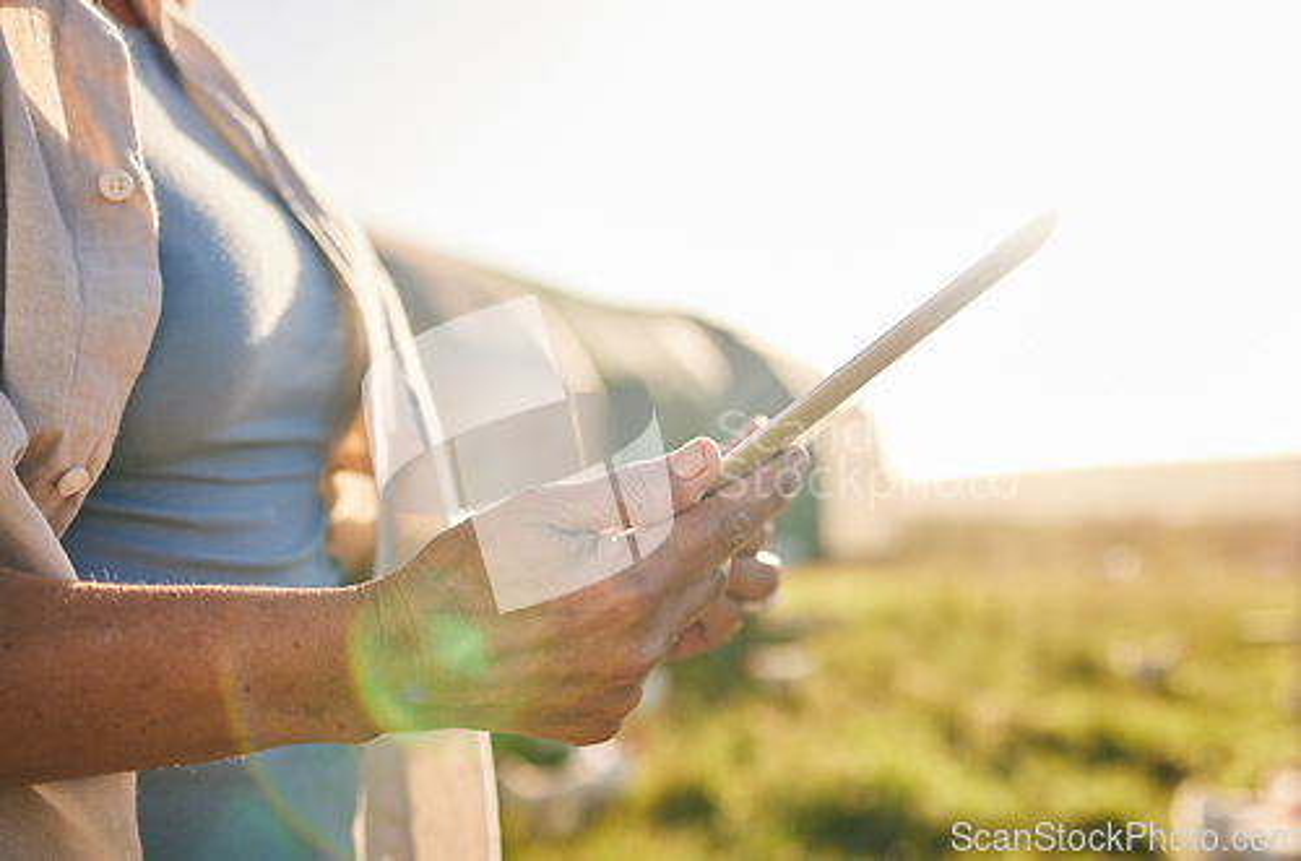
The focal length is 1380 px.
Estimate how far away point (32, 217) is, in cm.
45.6
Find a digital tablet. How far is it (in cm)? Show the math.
Location: (885, 349)
Opposite edges: (714, 487), (1055, 217)
Apparent size = sqrt((1055 - 714)**2 + (487 - 217)**2) = 435 px
True size ~ 15.5 cm
Distance = focal length * true size / apparent size = 1380 * 15.5 / 435 = 49.2 cm
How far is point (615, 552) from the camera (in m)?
0.456
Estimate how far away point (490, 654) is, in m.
0.442
